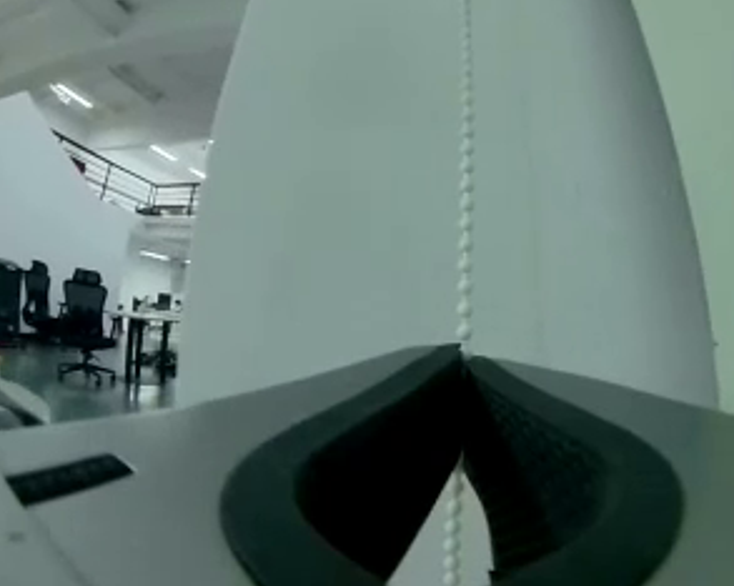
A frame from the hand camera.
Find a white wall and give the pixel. x=346, y=179
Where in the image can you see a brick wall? I can't answer that: there isn't a brick wall in the photo.
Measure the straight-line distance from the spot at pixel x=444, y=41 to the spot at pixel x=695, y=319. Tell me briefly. Around 17.0 centimetres.
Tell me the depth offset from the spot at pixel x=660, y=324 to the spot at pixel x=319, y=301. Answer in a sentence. My estimate is 4.5 centimetres.
